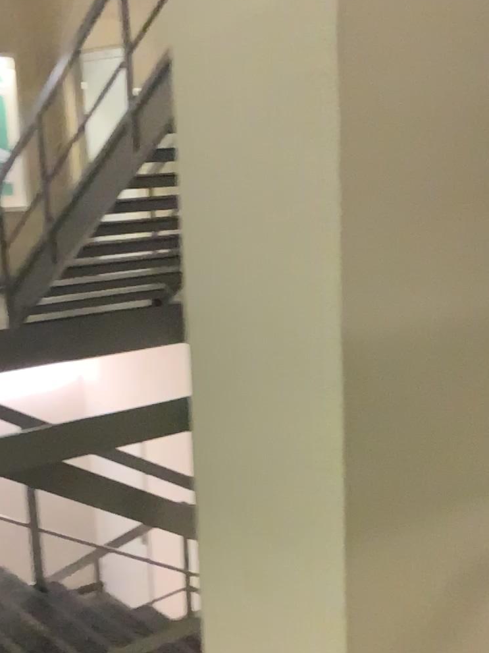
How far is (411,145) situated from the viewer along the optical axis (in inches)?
55.9

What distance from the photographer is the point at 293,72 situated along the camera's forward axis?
1372 millimetres

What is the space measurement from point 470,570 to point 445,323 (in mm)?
393

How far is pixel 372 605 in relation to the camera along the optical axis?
1.47 m

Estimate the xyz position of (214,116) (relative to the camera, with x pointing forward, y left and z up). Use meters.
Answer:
(1.52, 0.04, 0.30)

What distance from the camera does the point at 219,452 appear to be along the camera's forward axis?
63.7 inches

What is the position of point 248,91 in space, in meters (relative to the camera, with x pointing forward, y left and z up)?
(1.45, -0.01, 0.32)

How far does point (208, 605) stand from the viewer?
168 cm

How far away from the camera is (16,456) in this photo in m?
2.16

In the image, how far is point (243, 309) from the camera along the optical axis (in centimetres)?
152

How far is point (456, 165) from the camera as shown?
1.45 metres

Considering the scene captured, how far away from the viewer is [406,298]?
1453mm

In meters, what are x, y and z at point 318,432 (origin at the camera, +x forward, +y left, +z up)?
(1.44, -0.10, -0.15)
